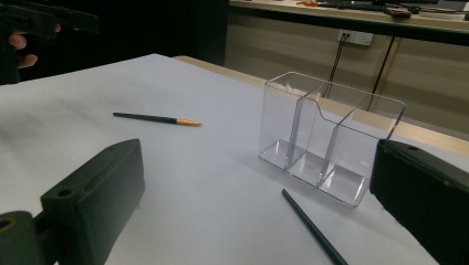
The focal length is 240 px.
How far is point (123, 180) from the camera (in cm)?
7.2
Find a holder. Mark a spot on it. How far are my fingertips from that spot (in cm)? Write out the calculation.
Where the fingertips would meet: pixel (252, 145), depth ≈ 11.2 cm
Holder: pixel (314, 146), depth ≈ 24.4 cm
Forward = object depth − fingertip depth = 24.4 − 11.2 = 13.2 cm
Right of the fingertips ≈ 7.3 cm
Down from the fingertips ≈ 0.8 cm
Straight-line distance = √(forward² + right² + down²) = √(13.2² + 7.3² + 0.8²) = 15.1 cm
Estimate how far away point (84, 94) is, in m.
0.454
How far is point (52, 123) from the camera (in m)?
0.364
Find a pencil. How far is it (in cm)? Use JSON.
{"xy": [158, 118], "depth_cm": 37.4}
